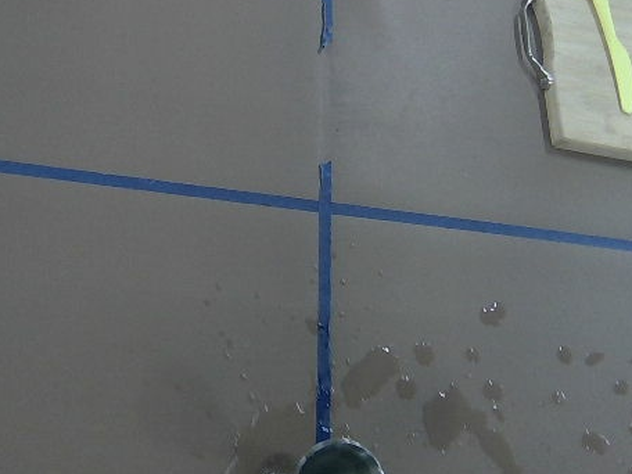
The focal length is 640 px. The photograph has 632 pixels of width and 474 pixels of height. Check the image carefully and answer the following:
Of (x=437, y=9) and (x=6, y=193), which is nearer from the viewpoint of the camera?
(x=6, y=193)

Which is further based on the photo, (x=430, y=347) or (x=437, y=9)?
(x=437, y=9)

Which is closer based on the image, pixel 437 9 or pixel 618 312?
pixel 618 312

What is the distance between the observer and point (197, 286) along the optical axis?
45.0cm

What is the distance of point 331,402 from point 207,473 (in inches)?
3.79

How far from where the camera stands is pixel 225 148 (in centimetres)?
49.4

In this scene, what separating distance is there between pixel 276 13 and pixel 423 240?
0.233m

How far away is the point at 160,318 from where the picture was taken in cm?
43.5

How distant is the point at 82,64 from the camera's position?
484mm

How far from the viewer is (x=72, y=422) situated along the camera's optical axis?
397 mm

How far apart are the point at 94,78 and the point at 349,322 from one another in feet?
0.876

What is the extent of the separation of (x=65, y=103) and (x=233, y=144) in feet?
0.420

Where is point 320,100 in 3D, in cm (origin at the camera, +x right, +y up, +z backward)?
(0.4, 11.4, -53.5)

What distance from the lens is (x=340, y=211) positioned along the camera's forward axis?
1.652ft

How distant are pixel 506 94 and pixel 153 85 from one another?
316 mm

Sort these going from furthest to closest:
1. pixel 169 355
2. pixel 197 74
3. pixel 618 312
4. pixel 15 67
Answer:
1. pixel 618 312
2. pixel 197 74
3. pixel 15 67
4. pixel 169 355

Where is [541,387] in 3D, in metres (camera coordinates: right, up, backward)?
(0.170, -0.114, -0.500)

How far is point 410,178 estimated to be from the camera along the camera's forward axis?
0.533 metres

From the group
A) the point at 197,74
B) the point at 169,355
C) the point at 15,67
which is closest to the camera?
the point at 169,355

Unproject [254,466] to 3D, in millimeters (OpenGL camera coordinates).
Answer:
(-40, -149, -419)

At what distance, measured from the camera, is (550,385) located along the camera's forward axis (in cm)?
50.3

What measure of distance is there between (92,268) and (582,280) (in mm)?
390

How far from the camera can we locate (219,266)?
0.459 meters
